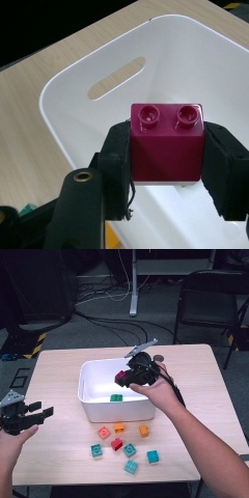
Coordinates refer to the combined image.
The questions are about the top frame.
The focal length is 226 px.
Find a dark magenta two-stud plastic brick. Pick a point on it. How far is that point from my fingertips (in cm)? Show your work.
Where the fingertips would meet: at (163, 137), depth ≈ 11.2 cm
Dark magenta two-stud plastic brick: at (165, 142), depth ≈ 9.2 cm
Forward = object depth − fingertip depth = 9.2 − 11.2 = -2.0 cm
Right of the fingertips ≈ -0.1 cm
Down from the fingertips ≈ 0.1 cm
Total distance = √(forward² + right² + down²) = √((-2.0)² + (-0.1)² + 0.1²) = 2.0 cm
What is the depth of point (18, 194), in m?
0.308
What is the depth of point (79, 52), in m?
0.444
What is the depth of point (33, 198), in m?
0.304
